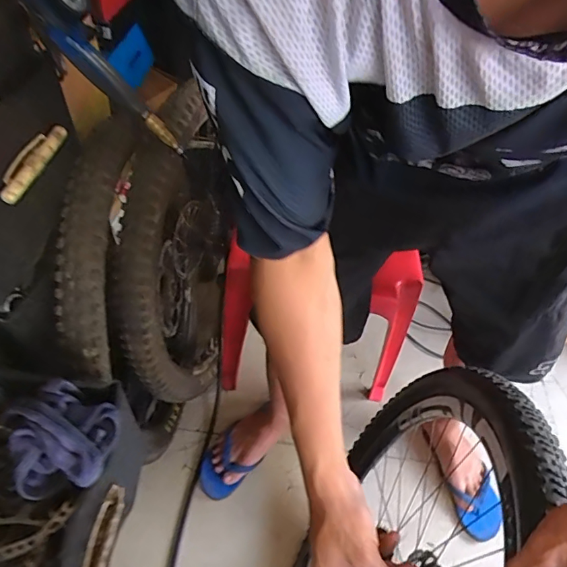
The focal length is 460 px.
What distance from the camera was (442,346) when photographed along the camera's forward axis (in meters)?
1.283

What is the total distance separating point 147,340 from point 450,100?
0.617m

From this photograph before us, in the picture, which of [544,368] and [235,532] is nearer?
[544,368]

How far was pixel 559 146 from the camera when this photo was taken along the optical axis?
332 millimetres

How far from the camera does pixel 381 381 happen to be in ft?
3.847

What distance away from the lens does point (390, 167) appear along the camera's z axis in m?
0.570

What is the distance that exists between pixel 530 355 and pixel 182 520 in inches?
31.18

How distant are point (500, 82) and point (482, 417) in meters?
0.476

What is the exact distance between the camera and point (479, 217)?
57.8 centimetres

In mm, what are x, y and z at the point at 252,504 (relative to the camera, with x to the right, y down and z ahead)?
(-66, 478, 1004)

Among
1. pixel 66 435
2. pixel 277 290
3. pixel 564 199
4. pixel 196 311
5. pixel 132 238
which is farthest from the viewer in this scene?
pixel 196 311

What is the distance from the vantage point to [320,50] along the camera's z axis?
10.12 inches

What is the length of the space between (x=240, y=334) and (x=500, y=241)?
56.2 cm

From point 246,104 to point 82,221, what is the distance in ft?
1.390

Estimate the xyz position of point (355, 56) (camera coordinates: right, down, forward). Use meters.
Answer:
(0.041, -0.127, 0.260)

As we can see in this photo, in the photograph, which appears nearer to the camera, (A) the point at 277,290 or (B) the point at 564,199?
(A) the point at 277,290

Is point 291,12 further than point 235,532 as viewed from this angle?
No

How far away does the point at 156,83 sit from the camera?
1.171m

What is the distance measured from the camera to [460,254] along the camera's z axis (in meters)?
0.615

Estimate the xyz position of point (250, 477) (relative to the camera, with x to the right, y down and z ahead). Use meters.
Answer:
(-0.074, 0.430, 1.032)

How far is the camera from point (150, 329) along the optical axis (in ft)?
2.485

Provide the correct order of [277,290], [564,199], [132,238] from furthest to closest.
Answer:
[132,238], [564,199], [277,290]

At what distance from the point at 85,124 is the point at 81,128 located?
0.045ft
